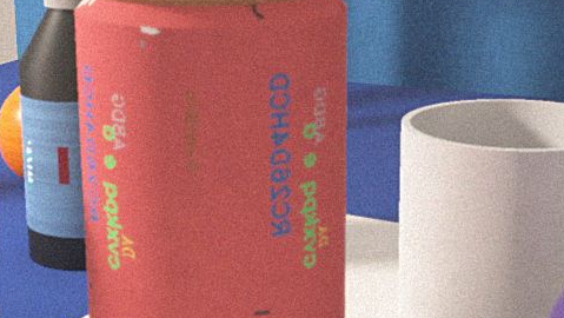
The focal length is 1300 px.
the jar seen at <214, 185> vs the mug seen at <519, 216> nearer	the jar
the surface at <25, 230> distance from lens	603 mm
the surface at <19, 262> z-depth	560 mm
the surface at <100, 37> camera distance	356 mm
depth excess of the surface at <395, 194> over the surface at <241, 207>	300 mm
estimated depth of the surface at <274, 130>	354 mm
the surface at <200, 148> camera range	351 mm
